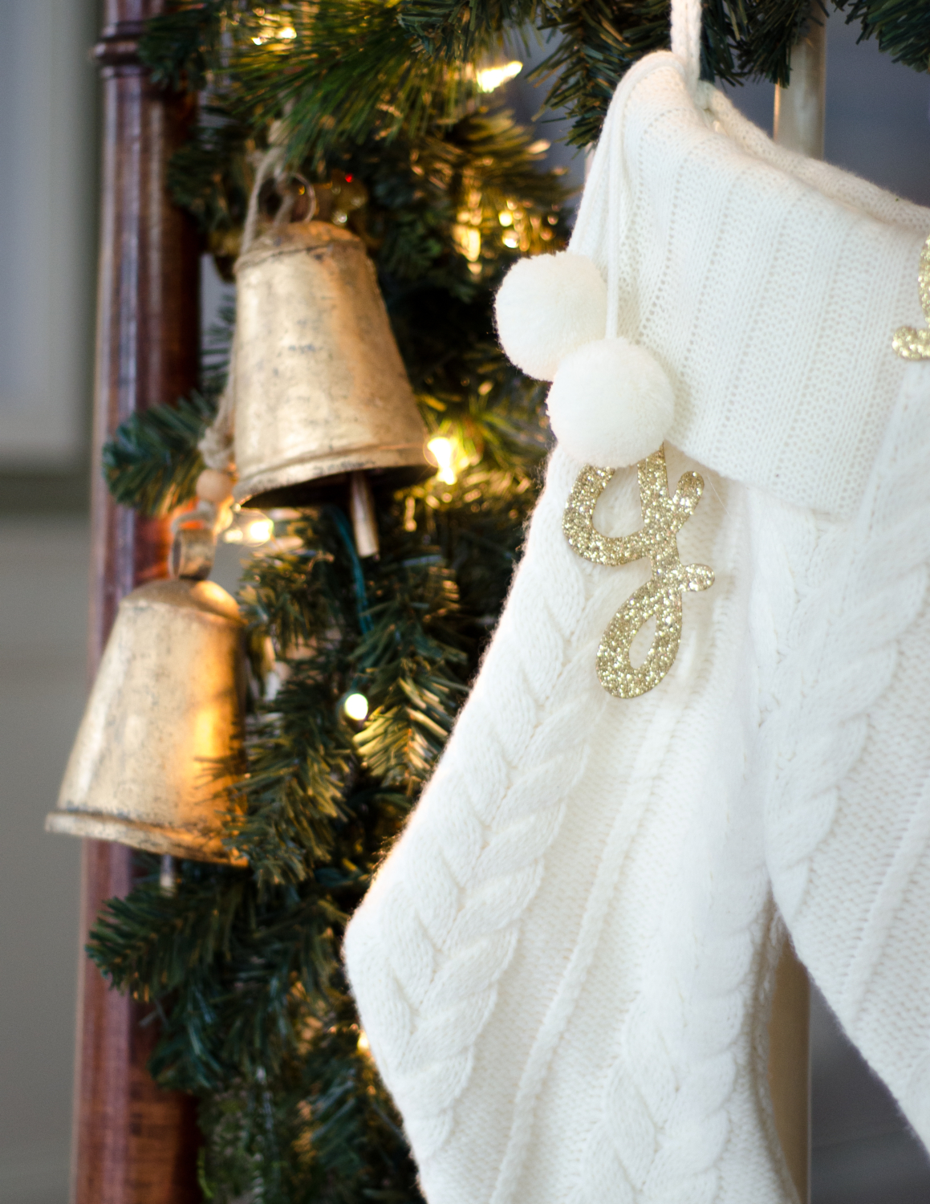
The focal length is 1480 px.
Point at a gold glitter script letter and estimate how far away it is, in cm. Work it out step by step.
Position in the image: (634, 549)
Endpoints: (639, 462), (641, 691)
Size in pixels = √((641 - 639)² + (691 - 462)²) = 229 px
True size ≈ 7.9 cm
Distance = focal length · true size / size in pixels = 1480 · 7.9 / 229 = 51.1 cm
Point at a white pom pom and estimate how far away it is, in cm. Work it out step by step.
Position in the image: (610, 404)
Endpoints: (599, 467), (622, 339)
Size in pixels = √((622 - 599)² + (467 - 339)²) = 130 px
True size ≈ 4.4 cm
Distance = focal length · true size / size in pixels = 1480 · 4.4 / 130 = 50.1 cm
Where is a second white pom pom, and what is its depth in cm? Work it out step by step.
Position in the image: (550, 311)
Endpoints: (516, 365), (583, 255)
Size in pixels = √((583 - 516)² + (365 - 255)²) = 129 px
True size ≈ 4.4 cm
Distance = focal length · true size / size in pixels = 1480 · 4.4 / 129 = 50.5 cm
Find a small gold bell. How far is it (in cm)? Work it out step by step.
Position in the image: (161, 719)
Endpoints: (132, 847), (200, 531)
Size in pixels = √((200 - 132)² + (847 - 531)²) = 323 px
True size ≈ 14.6 cm
Distance = focal length · true size / size in pixels = 1480 · 14.6 / 323 = 66.9 cm
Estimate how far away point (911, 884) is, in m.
0.465
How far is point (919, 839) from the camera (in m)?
0.464
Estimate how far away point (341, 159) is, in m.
0.717
